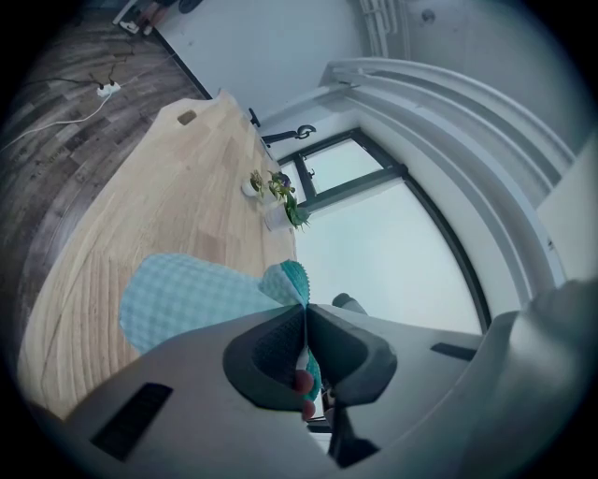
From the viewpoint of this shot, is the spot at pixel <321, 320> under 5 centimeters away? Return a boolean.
False
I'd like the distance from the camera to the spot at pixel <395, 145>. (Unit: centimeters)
101.2 centimeters.
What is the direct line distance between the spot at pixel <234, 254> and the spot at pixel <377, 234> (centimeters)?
100.9 centimeters.
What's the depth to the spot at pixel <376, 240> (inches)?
39.1 inches.
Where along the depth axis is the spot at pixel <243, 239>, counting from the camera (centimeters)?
37.4 centimeters.
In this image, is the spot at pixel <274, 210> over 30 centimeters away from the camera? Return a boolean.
True
